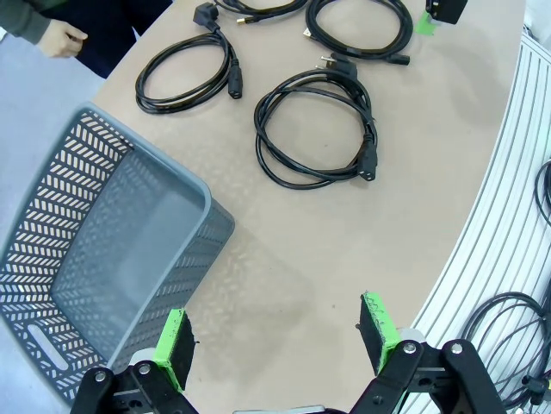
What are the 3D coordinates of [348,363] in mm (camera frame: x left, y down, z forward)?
(-88, 183, 338)

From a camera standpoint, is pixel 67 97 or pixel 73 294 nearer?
pixel 73 294

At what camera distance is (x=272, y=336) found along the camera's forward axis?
355 mm

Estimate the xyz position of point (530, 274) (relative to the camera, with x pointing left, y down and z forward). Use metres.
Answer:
(-0.494, 0.122, 0.447)

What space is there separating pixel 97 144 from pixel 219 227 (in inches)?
8.11

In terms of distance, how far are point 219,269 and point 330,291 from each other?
0.137 m

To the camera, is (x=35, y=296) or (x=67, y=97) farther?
(x=67, y=97)

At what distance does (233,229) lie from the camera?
1.249 feet

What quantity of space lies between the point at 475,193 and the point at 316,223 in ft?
0.716

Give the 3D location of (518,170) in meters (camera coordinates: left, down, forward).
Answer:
(-0.481, -0.081, 0.478)

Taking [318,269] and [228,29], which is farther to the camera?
[228,29]

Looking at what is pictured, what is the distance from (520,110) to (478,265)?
0.351 metres

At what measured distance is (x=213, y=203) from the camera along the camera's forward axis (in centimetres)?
26.9

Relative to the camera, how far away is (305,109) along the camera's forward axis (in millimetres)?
397

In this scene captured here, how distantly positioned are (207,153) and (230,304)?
19.8cm

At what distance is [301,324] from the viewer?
35.3cm

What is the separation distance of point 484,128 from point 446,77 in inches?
3.65

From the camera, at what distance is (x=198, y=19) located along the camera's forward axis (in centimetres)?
41.9

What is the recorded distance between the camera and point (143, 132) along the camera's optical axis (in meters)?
0.424

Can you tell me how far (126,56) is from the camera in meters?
0.458

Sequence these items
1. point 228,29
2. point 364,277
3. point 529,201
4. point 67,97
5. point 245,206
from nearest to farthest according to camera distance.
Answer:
point 364,277 < point 245,206 < point 228,29 < point 529,201 < point 67,97

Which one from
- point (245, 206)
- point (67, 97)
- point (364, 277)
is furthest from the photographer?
point (67, 97)

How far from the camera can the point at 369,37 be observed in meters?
0.406
